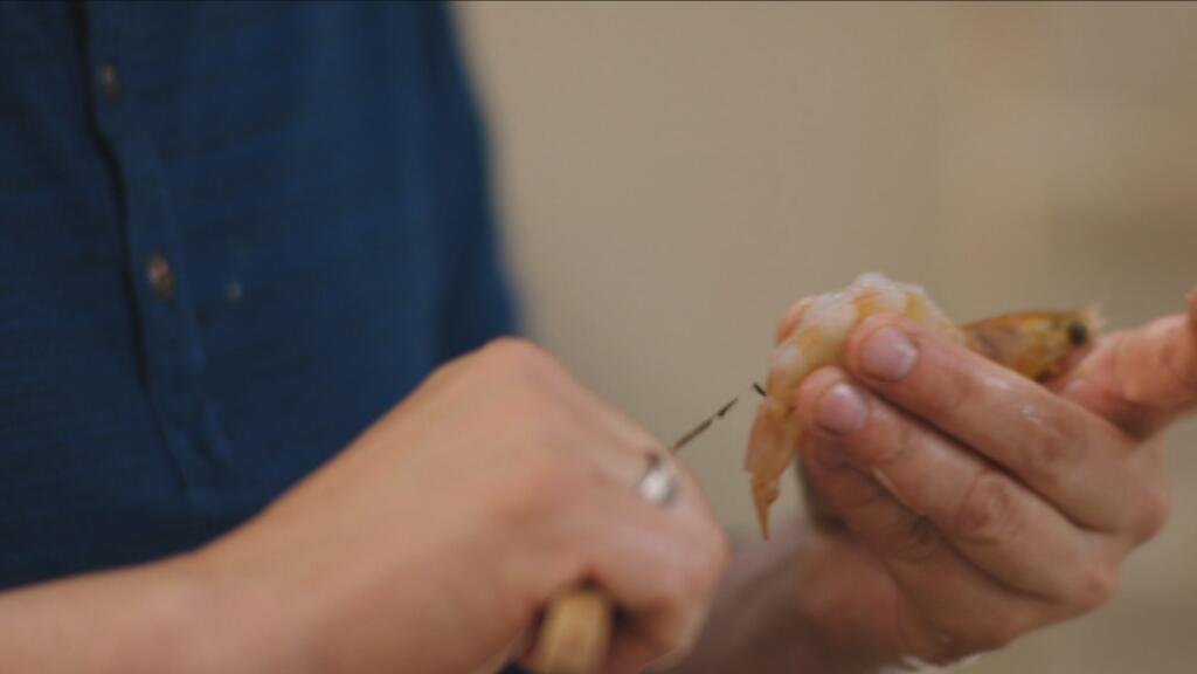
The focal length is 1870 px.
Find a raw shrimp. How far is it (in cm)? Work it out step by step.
Location: (829, 341)
Endpoints: (761, 403), (1094, 311)
Size in pixels = √((1094 - 761)² + (403 - 311)²) = 345 px
Physical size ≈ 9.0 cm
Distance from the camera = focal length × physical size / size in pixels = 1870 × 9.0 / 345 = 48.8 cm
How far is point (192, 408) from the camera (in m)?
0.514
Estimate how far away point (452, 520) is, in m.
0.388
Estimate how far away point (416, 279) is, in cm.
58.7
